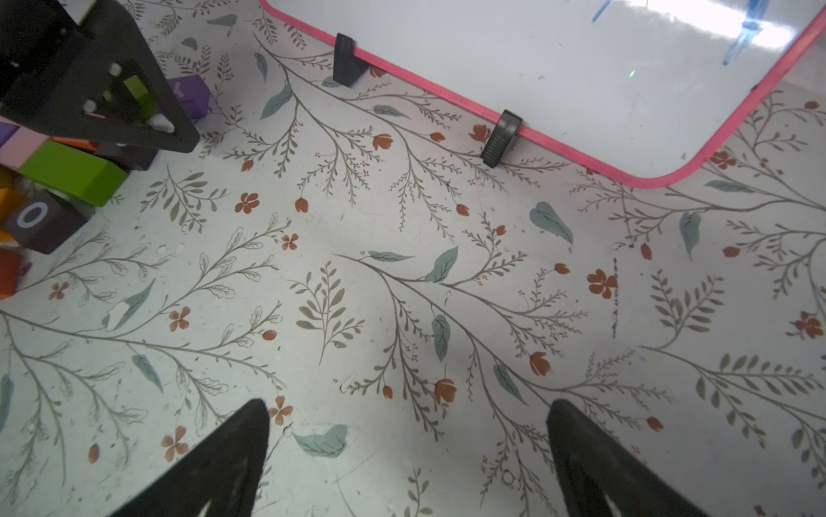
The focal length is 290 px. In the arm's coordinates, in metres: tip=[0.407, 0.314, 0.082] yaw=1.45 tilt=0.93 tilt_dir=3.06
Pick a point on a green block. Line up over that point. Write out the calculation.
Green block: at (87, 187)
Spot straight below the gripper: (416, 415)
Error right in the image ≈ -0.224 m
Error up in the image ≈ 0.126 m
Image right, in the arm's axes = (cos(yaw), sin(yaw)) = (cos(1.45), sin(1.45)) = (0.121, 0.993)
Image up, in the arm's axes = (-sin(yaw), cos(yaw)) = (-0.993, 0.121)
Move = error right * image right + error up * image up = -0.224 * (0.121, 0.993) + 0.126 * (-0.993, 0.121) = (-0.152, -0.207) m
Target = tip + move = (0.407, 0.314) + (-0.152, -0.207) = (0.255, 0.107) m
Distance to move = sqrt((-0.152)^2 + (-0.207)^2) = 0.257 m
Lined up already (within 0.02 m)? 0.257 >= 0.02, so no
